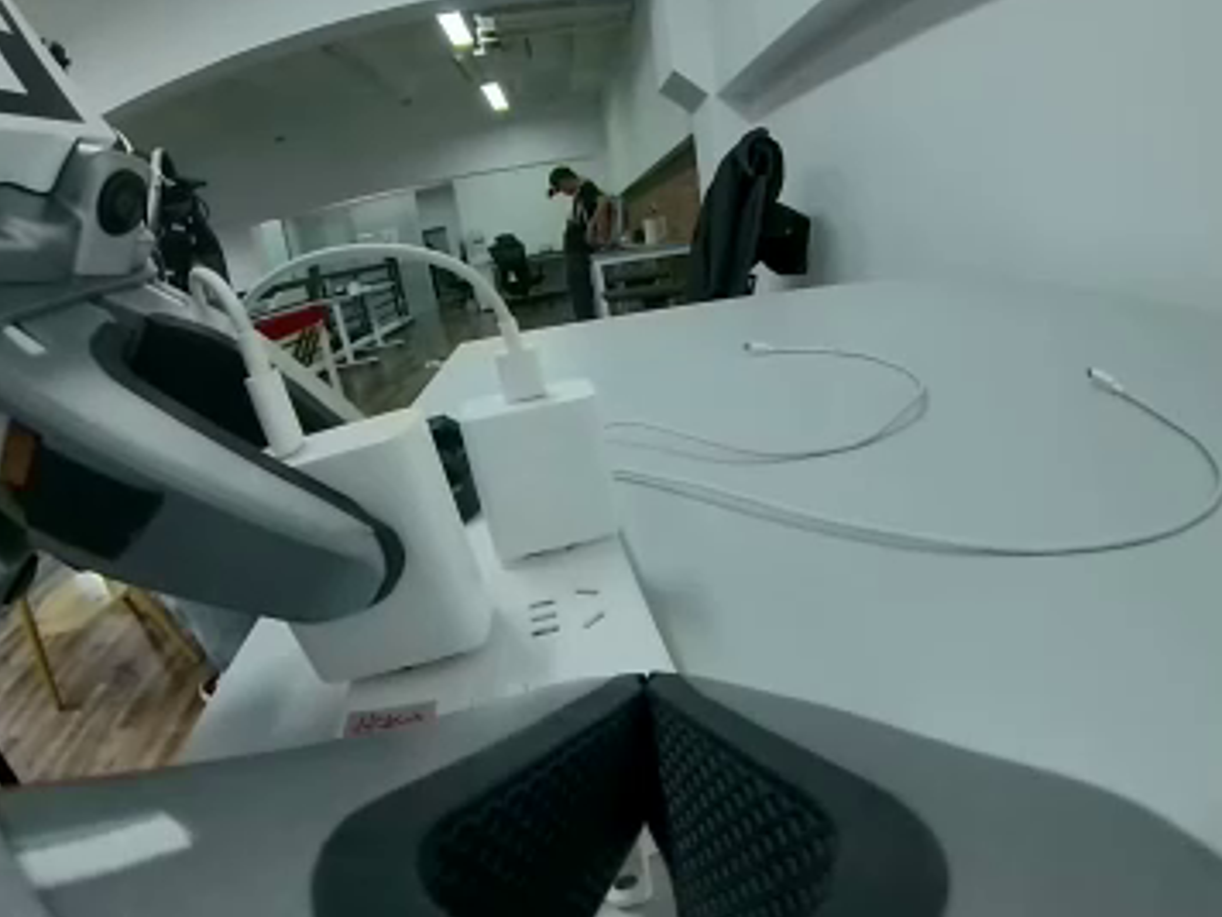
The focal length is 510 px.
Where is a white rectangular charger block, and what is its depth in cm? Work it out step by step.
Position in the image: (533, 451)
Edge pixels: (478, 483), (601, 452)
Size in the image = √((601 − 478)² + (483 − 452)²) = 127 px
Physical size ≈ 4.4 cm
Depth = focal length × physical size / size in the image = 510 × 4.4 / 127 = 17.7 cm
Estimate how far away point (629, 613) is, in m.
0.157
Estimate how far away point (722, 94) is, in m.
2.427
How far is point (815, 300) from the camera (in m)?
0.814
